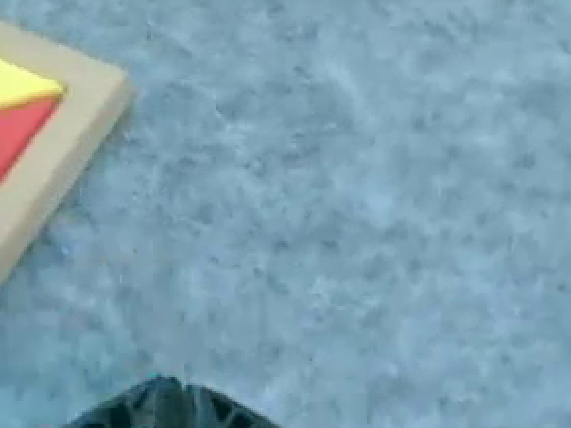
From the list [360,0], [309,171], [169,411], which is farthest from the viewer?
[360,0]

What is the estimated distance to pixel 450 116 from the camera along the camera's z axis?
0.198m

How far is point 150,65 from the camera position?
0.686 feet

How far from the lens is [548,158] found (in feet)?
0.631

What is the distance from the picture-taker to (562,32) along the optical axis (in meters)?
0.208

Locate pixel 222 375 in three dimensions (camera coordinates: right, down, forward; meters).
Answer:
(-0.012, 0.032, 0.171)

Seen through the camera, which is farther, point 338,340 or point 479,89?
point 479,89

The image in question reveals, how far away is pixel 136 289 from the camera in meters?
0.181

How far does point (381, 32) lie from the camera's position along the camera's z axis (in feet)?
0.691

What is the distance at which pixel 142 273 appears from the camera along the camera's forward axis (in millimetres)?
182

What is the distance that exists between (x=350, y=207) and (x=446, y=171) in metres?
0.022

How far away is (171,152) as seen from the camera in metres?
0.197

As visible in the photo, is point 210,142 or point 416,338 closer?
point 416,338

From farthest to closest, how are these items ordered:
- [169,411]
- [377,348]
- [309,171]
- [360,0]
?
[360,0], [309,171], [377,348], [169,411]

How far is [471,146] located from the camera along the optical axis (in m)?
0.194

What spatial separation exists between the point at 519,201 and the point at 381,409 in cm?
5.4

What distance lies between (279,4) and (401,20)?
2.9cm

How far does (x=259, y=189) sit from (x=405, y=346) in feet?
0.152

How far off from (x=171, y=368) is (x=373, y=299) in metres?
0.043

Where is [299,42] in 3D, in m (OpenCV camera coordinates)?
(0.003, -0.040, 0.210)

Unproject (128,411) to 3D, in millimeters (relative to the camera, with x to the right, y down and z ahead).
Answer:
(-20, 26, 113)

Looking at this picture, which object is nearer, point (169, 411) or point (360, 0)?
point (169, 411)

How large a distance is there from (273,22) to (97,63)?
44mm
